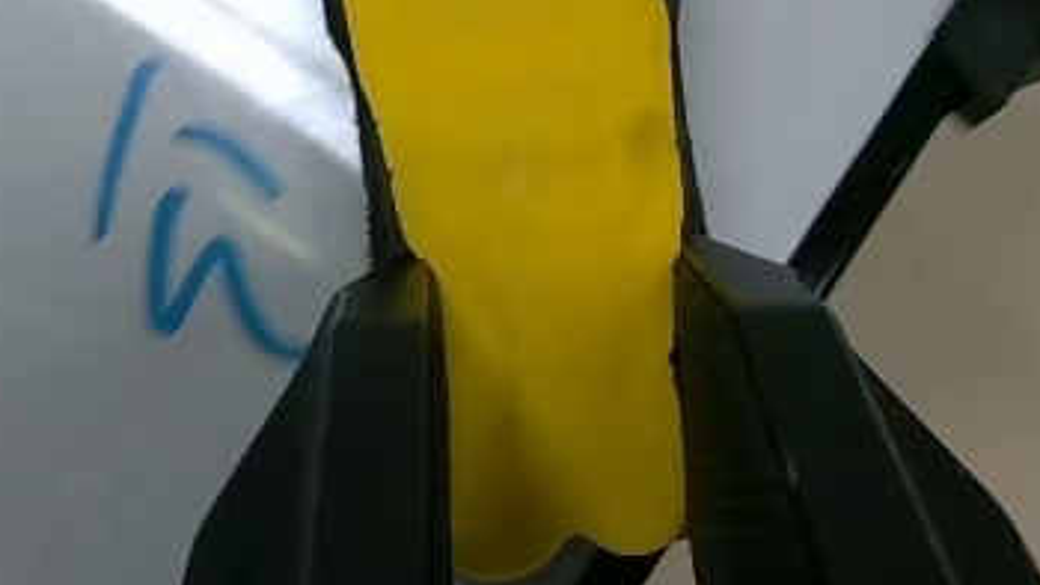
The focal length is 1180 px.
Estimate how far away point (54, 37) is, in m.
0.139
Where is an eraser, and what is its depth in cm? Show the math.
Location: (524, 230)
Opposite edges: (372, 206), (688, 164)
Size in the image = sqrt((688 - 372)^2 + (206 - 164)^2) = 319 px
True size ≈ 2.9 cm
Distance from the camera = focal length * true size / size in the image = 1180 * 2.9 / 319 = 10.7 cm
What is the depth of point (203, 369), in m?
0.129
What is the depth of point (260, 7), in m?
0.138
